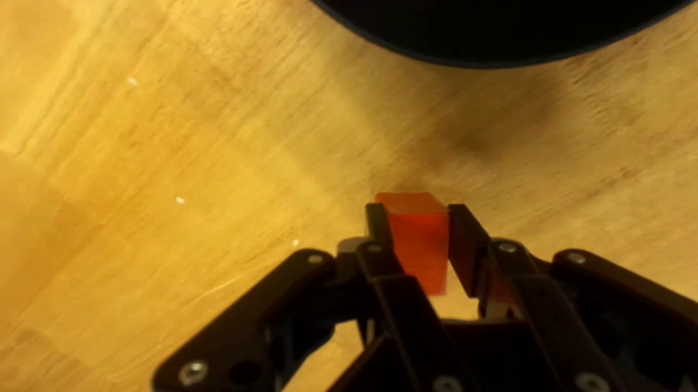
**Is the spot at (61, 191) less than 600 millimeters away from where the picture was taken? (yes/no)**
Yes

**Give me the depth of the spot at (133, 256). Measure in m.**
0.281 meters

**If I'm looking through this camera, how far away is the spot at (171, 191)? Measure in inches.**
9.8 inches

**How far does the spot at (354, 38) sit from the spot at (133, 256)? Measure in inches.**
8.4 inches

